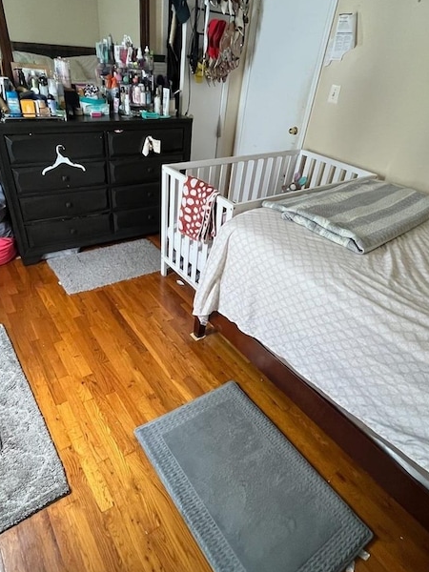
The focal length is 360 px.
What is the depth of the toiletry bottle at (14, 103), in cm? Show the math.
Edge pixels: (11, 90), (15, 117)
Physical size ≈ 16.3 cm
Size in the image = √((15 − 11)² + (117 − 90)²) = 27 px
Depth = focal length × physical size ÷ size in the image = 360 × 16.3 ÷ 27 = 217.3 cm
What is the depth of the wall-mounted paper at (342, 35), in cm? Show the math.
Edge pixels: (346, 12), (329, 64)
Physical size ≈ 35.8 cm
Size in the image = √((346 − 329)² + (64 − 12)²) = 55 px
Depth = focal length × physical size ÷ size in the image = 360 × 35.8 ÷ 55 = 234.3 cm
